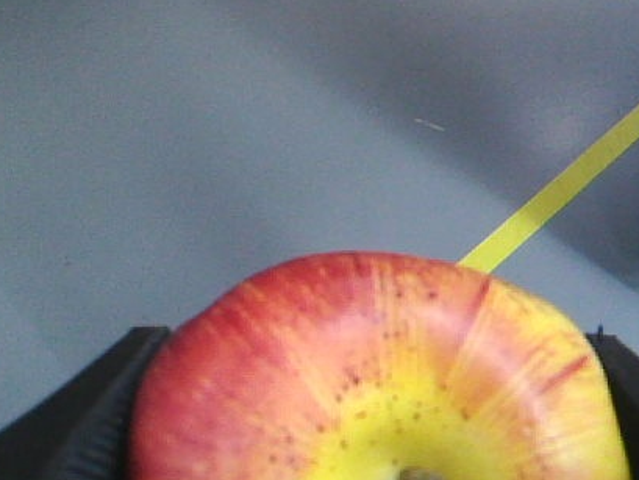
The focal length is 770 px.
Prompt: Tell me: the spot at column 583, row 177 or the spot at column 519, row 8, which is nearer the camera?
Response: The spot at column 583, row 177.

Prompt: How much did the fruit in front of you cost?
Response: I can't tell from a photo.

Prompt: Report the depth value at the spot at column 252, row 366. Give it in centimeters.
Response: 10 cm.

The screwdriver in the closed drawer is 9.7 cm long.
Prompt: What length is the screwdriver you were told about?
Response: 9.7 cm

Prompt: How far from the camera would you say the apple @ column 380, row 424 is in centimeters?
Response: 10 cm.

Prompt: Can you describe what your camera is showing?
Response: A red and yellow apple sits close to the camera between dark gripper fingers, above a grey surface with a yellow stripe.

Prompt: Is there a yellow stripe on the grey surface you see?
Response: Yes, a yellow stripe runs across the grey surface.

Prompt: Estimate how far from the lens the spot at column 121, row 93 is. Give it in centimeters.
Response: 175 cm.

